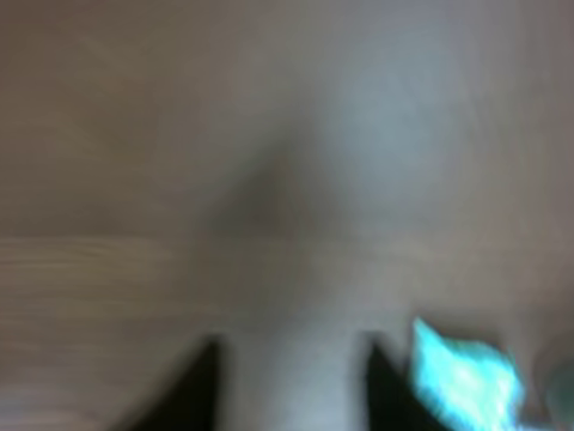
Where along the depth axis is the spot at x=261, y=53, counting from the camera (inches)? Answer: The spot at x=261, y=53 sits about 11.2 inches away.
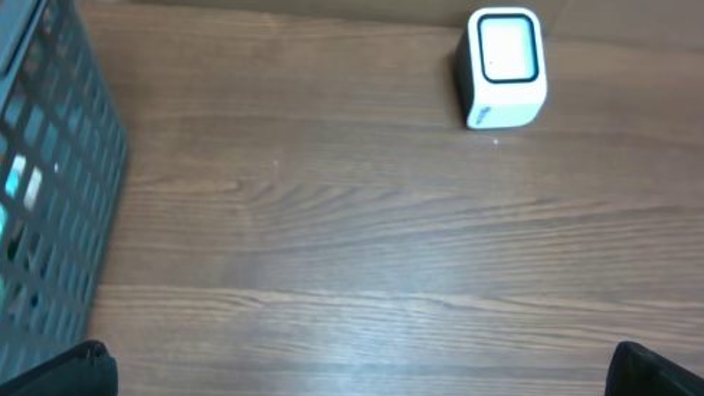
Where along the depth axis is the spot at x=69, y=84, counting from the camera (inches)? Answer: The spot at x=69, y=84 sits about 13.8 inches away.
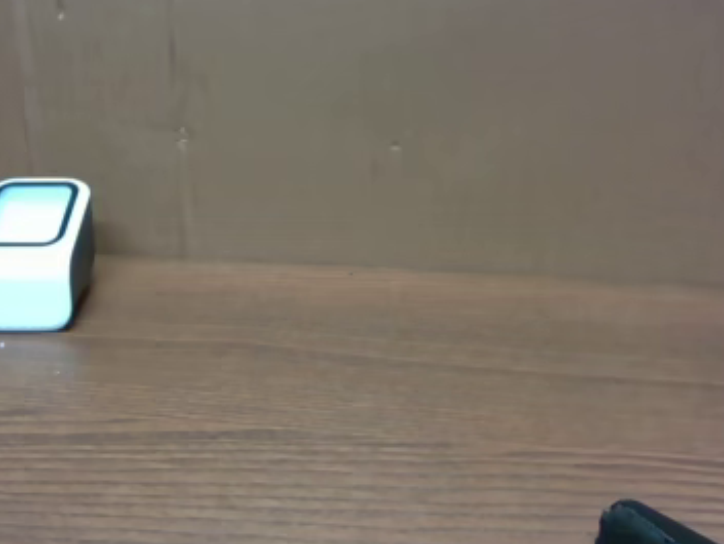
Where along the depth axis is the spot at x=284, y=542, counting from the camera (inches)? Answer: The spot at x=284, y=542 sits about 12.6 inches away.
